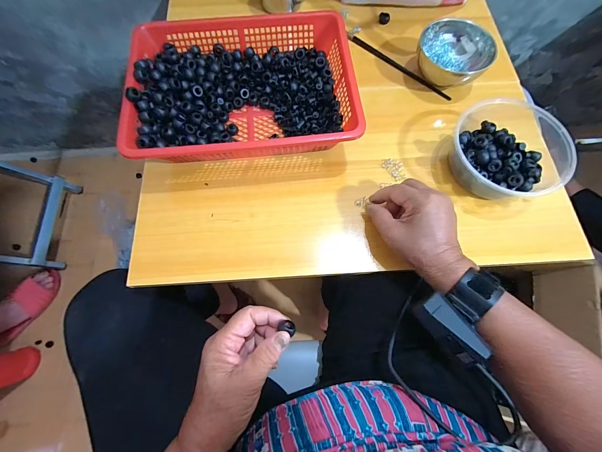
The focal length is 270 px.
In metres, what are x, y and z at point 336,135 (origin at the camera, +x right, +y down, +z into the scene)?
(0.045, -0.115, 0.346)

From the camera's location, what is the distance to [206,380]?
236 mm

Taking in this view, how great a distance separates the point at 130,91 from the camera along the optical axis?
1.103 ft

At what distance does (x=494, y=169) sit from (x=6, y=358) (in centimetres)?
114.9

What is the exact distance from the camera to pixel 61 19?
1.963 feet

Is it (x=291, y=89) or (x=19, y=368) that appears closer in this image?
(x=291, y=89)

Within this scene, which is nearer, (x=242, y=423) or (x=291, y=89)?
(x=242, y=423)

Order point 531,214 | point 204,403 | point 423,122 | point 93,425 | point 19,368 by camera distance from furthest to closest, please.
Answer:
point 19,368
point 423,122
point 531,214
point 93,425
point 204,403

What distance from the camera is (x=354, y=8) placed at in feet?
1.654

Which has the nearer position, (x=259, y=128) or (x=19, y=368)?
(x=259, y=128)

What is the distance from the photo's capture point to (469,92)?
44.2 centimetres

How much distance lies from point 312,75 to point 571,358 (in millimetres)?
433

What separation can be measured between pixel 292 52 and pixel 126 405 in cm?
53.2

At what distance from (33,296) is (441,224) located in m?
1.056

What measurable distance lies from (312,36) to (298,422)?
0.504 m

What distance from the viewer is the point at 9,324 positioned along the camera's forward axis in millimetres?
723

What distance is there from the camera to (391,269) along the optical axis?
345 mm

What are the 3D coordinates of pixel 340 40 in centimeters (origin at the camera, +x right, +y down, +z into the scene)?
(5.5, -26.2, 38.4)

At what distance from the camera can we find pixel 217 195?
382 mm

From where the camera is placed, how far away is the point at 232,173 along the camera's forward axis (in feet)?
1.293

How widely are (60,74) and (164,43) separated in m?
0.555

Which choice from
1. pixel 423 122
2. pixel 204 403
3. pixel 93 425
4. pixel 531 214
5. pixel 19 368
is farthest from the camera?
pixel 19 368

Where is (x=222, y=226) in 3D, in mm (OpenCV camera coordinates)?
(-106, 0, 366)
